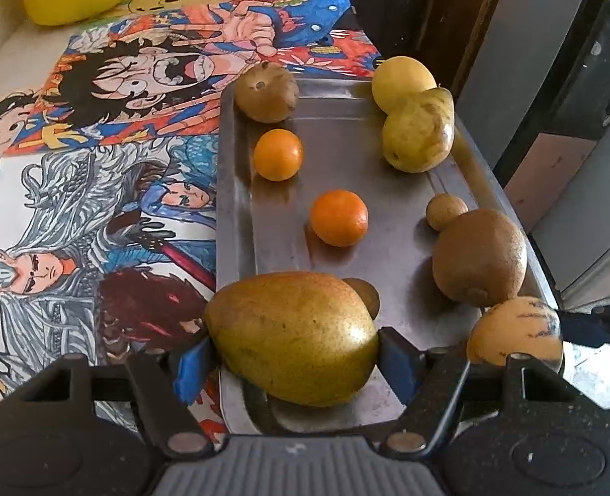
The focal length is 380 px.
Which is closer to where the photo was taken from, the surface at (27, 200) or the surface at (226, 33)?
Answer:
surface at (27, 200)
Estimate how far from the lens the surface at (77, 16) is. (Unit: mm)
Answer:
371
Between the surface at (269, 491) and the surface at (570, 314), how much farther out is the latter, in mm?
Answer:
114
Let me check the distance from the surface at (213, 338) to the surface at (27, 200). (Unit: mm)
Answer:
180
